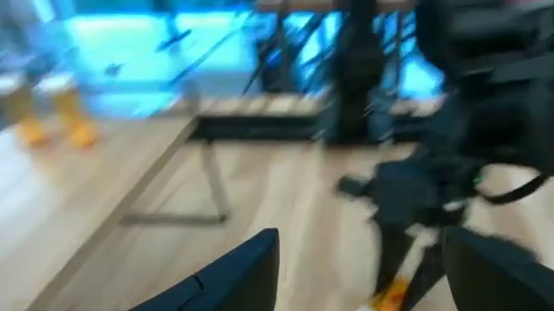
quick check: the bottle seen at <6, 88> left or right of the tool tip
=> left
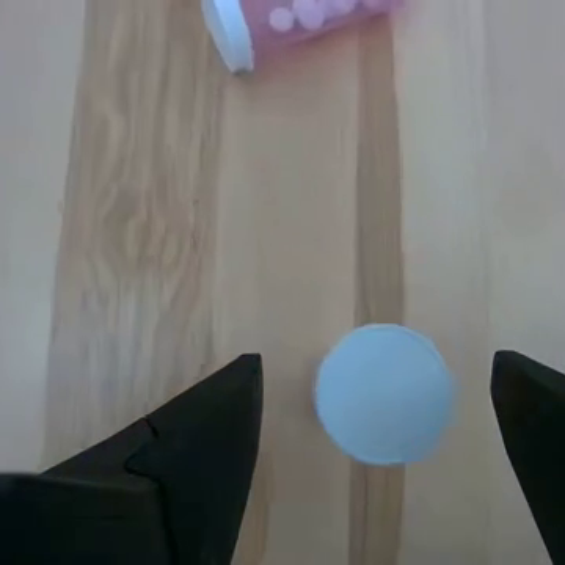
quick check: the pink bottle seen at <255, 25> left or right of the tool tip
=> left
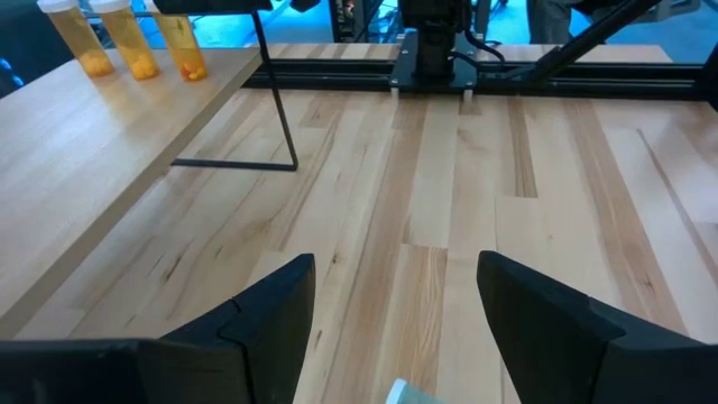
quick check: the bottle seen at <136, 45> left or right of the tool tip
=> left
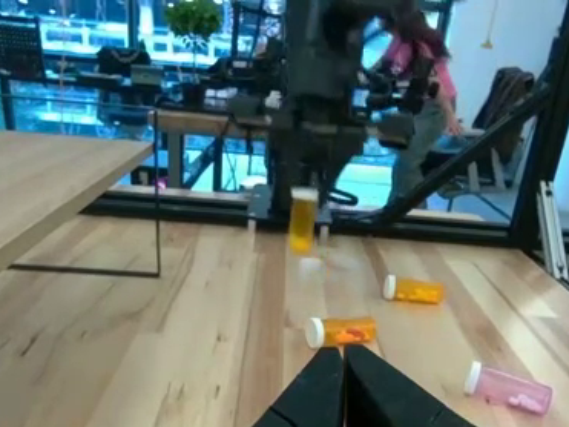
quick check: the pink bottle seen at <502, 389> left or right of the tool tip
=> right
